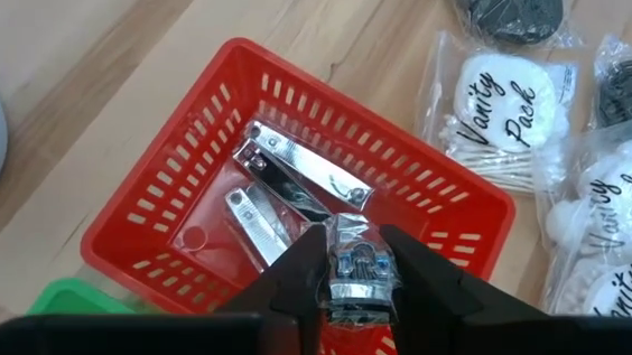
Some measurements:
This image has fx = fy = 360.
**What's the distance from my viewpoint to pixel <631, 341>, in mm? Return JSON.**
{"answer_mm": 34}

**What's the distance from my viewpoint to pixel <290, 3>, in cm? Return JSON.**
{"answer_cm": 23.6}

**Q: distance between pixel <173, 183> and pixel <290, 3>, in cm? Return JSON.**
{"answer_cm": 14.2}

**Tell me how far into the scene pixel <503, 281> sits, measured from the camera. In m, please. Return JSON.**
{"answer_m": 0.215}

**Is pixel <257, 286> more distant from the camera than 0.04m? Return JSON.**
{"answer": true}

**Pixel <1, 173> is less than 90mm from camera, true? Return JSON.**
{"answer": false}

